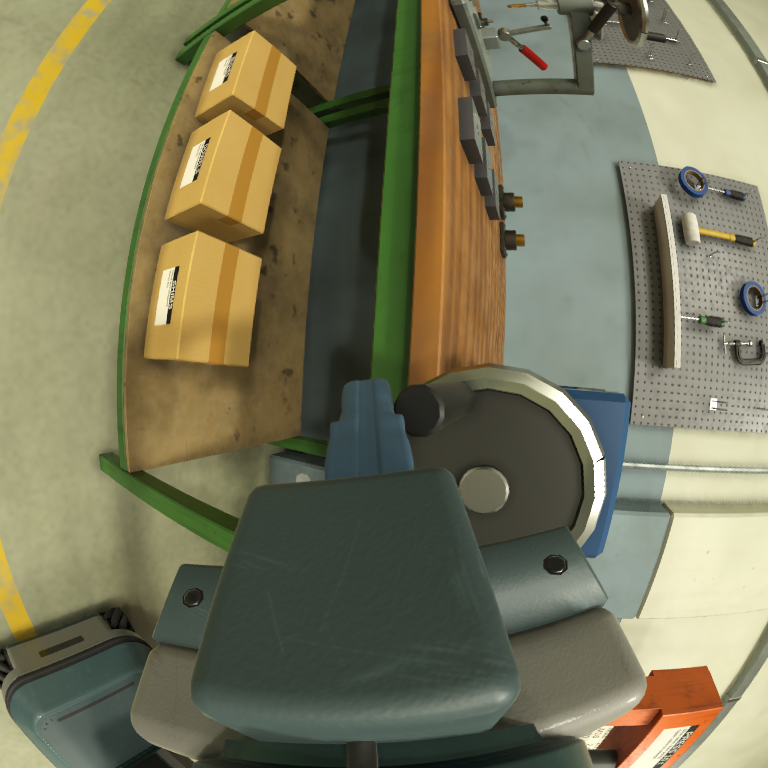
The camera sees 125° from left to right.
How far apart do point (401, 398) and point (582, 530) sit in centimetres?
14.5

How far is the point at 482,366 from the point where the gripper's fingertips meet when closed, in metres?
0.079

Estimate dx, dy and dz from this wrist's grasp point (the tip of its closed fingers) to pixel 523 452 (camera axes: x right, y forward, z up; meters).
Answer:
(0.092, 0.030, -0.036)

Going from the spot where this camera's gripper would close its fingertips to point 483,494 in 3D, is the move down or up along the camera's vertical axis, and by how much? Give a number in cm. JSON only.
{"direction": "down", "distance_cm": 6.3}

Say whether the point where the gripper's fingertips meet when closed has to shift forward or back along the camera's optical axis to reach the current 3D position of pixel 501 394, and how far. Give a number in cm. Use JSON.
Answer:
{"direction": "forward", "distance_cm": 3.5}

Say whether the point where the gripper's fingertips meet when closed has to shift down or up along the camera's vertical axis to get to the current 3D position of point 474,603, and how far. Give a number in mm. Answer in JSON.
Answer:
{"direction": "down", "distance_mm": 16}

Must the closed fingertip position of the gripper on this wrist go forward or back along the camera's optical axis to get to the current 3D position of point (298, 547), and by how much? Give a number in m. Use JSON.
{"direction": "back", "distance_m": 0.131}

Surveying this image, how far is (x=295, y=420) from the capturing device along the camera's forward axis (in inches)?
46.21

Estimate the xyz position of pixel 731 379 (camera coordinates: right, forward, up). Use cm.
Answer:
(111.3, 73.3, 1.4)

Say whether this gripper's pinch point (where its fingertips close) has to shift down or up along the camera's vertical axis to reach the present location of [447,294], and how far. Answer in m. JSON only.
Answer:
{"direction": "up", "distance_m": 0.091}

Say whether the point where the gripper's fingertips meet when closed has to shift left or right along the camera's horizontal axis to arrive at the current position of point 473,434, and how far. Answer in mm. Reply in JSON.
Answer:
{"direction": "right", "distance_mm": 63}

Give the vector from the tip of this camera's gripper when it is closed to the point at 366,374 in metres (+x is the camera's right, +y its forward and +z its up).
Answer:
(-0.056, 1.113, 0.040)

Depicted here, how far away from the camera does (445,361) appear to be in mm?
331

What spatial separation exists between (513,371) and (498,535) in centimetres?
10.5

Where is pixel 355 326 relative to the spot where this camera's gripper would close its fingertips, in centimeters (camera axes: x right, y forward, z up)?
(-9.8, 112.8, 22.0)

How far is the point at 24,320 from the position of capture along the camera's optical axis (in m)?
0.483

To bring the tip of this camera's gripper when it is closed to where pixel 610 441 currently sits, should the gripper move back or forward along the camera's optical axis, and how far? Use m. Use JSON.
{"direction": "forward", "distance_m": 0.043}

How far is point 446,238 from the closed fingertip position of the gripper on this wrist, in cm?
21.4

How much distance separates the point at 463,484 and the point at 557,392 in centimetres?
8.0

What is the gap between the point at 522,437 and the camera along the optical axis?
0.198m
